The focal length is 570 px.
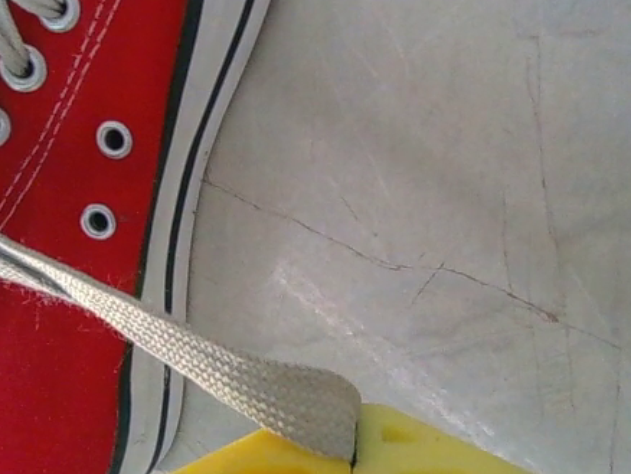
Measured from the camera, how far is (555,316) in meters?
0.12

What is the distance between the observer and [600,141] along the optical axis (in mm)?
109

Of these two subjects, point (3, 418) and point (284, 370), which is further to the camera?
point (3, 418)

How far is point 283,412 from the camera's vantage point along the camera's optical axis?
75 millimetres

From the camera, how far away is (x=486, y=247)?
12.4cm

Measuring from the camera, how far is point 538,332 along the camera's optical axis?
121 millimetres

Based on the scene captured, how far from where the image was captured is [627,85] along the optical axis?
10.5cm

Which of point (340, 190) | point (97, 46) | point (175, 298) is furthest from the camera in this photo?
point (175, 298)

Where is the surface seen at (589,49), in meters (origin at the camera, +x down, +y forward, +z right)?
(-0.037, 0.107, 0.054)

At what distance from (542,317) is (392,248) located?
0.04 meters

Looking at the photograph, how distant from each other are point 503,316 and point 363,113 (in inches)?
2.23

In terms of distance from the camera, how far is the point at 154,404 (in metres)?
0.16

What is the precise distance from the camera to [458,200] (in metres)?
0.12

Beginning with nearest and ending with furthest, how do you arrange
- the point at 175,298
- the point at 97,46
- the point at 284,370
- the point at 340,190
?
the point at 284,370, the point at 97,46, the point at 340,190, the point at 175,298

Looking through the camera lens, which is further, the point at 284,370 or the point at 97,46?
the point at 97,46

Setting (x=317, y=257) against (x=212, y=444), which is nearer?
(x=317, y=257)

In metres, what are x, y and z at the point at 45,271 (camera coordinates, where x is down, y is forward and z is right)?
(0.006, 0.101, -0.047)

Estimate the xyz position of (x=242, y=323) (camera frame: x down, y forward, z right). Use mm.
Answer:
(25, 163, -21)

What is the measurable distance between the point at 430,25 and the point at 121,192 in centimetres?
7.8

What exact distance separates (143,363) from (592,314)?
0.11m

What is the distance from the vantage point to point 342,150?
13.8 cm

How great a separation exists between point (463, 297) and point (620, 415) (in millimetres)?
40

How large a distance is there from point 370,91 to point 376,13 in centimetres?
1.7
